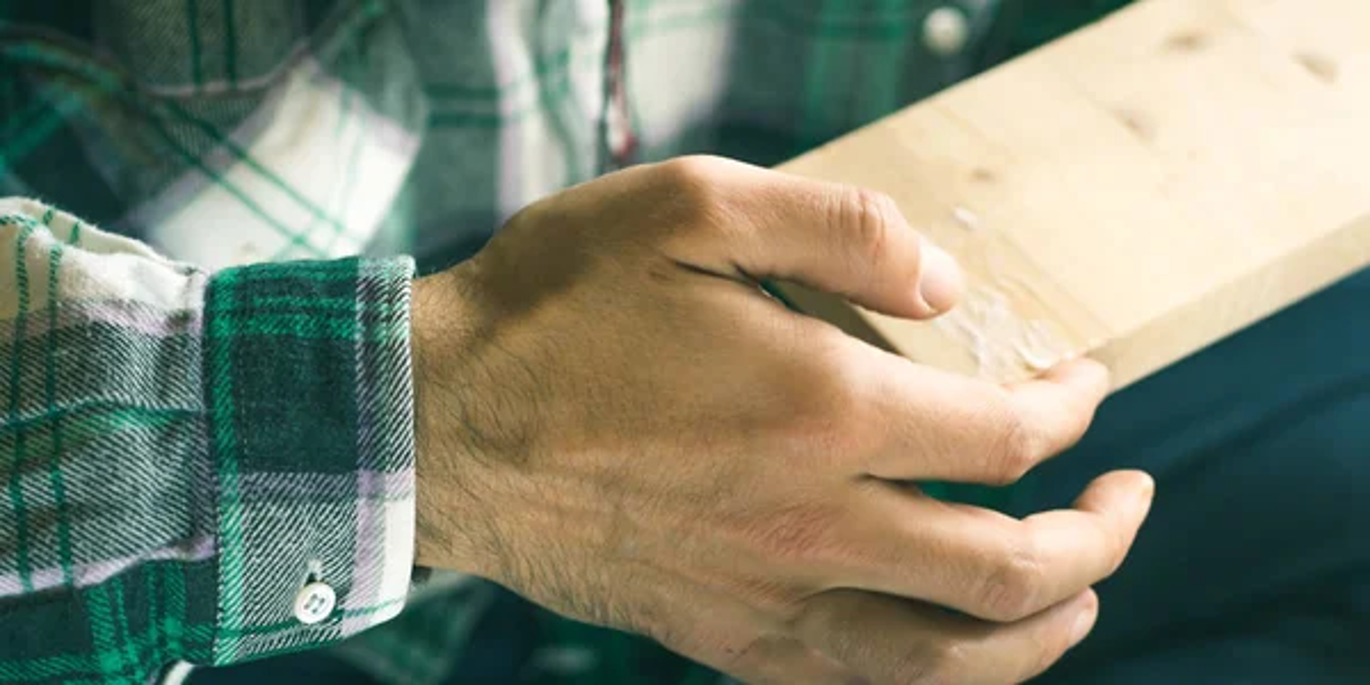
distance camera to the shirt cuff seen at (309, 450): 17 inches
